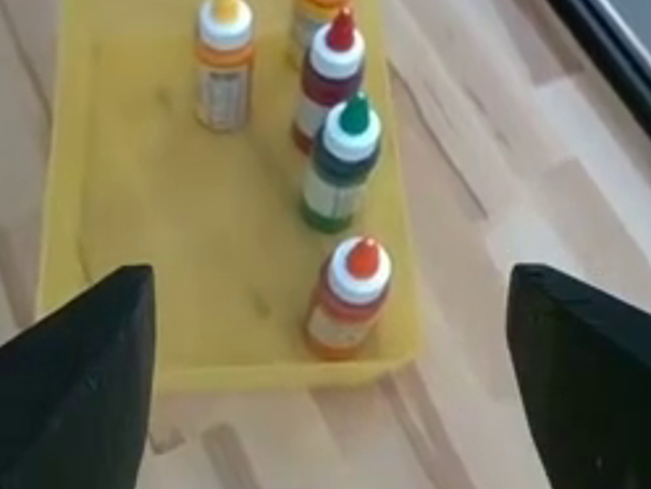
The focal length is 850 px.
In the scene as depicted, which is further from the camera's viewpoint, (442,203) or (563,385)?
(442,203)

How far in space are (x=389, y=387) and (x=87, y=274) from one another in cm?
17.8

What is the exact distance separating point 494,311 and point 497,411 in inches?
2.23

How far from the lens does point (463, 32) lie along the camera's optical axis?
576 millimetres

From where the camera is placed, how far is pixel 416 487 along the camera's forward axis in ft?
1.488

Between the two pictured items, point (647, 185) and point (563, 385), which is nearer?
point (563, 385)

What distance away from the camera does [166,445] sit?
44.5 cm

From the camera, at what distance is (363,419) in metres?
0.464

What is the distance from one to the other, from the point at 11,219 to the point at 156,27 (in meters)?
0.158

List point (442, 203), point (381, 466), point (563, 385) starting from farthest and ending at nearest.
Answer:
1. point (442, 203)
2. point (381, 466)
3. point (563, 385)

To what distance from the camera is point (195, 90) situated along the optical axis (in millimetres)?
532

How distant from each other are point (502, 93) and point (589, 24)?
80 mm

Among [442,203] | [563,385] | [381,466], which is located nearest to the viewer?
[563,385]

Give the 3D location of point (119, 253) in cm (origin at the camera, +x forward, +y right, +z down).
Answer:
(48.3, -11.9, 0.5)

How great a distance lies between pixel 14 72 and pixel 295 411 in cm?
27.3

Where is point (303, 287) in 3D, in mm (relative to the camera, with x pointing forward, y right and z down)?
(489, -14, 23)

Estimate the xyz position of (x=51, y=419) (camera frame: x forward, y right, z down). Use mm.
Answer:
(67, -22, 14)

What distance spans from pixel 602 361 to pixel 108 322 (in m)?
0.050

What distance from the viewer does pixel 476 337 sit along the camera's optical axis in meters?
0.490

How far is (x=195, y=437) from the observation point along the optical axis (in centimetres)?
44.9

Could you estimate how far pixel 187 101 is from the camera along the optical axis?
529 mm

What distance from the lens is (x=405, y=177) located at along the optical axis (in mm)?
526
